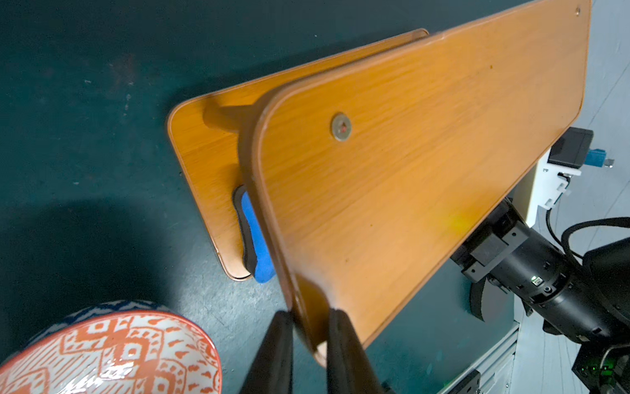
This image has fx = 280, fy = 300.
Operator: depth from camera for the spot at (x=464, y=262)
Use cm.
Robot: 26.6 cm
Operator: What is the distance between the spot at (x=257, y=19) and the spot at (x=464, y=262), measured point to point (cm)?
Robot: 26.3 cm
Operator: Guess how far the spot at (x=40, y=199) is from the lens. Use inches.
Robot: 6.0 in
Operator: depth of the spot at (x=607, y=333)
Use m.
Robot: 0.241 m
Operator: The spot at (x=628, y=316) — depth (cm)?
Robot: 21.9 cm
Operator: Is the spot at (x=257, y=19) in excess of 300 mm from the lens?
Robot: No
